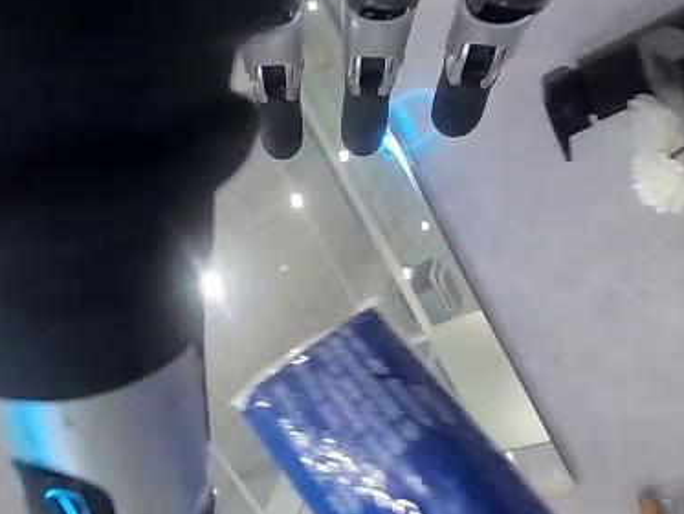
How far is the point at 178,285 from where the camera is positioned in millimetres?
68

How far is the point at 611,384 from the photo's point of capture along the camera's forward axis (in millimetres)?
545

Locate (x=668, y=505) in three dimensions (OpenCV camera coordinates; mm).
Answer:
(324, 250, 584)

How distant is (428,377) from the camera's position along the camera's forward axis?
137 mm

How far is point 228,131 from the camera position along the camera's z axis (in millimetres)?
67

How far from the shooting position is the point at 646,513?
23.14 inches

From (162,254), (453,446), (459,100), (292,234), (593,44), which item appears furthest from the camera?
(292,234)

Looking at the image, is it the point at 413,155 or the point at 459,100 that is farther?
the point at 413,155

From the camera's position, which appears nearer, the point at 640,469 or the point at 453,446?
the point at 453,446

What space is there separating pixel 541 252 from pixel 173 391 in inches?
18.98

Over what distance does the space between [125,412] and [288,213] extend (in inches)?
18.91

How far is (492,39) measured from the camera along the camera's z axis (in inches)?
5.15

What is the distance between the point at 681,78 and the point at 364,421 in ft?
1.156

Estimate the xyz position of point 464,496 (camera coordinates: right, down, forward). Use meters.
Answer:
(0.025, 0.049, 0.115)

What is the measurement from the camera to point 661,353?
525 millimetres

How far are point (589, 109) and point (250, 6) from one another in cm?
43.0

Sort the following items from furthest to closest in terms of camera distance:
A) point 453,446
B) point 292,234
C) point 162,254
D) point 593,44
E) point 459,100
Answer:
1. point 292,234
2. point 593,44
3. point 459,100
4. point 453,446
5. point 162,254

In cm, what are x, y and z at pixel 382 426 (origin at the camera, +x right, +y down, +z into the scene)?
(0.9, 3.8, 12.3)

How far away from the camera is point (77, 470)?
6.3cm

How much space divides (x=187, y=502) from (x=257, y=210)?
18.98 inches

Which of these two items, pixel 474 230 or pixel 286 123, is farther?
pixel 474 230

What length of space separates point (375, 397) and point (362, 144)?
9.2 centimetres

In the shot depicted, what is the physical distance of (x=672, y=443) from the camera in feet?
1.825
